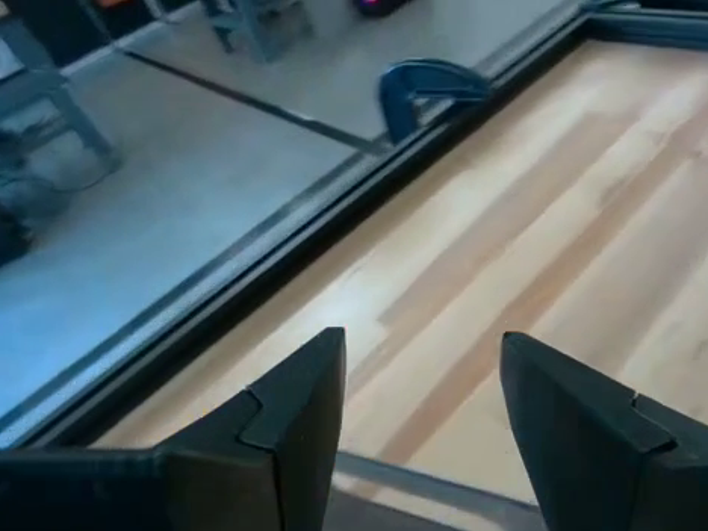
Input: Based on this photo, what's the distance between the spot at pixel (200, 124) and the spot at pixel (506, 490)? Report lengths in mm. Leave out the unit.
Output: 2827
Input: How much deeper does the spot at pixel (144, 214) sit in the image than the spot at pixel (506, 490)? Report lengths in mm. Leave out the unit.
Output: 2021
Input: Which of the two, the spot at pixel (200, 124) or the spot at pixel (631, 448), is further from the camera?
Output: spot at pixel (200, 124)
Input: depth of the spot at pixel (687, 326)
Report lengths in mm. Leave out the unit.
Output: 208
